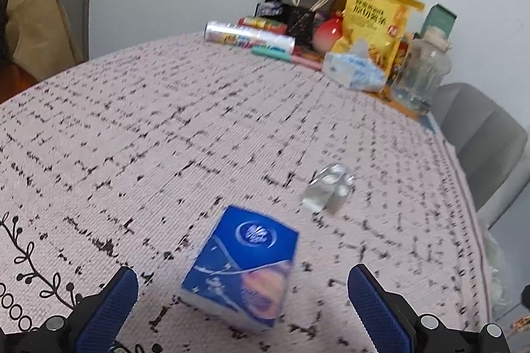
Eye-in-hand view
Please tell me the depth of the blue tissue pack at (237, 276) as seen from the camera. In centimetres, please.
14.1
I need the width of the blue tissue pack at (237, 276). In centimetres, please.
5.4
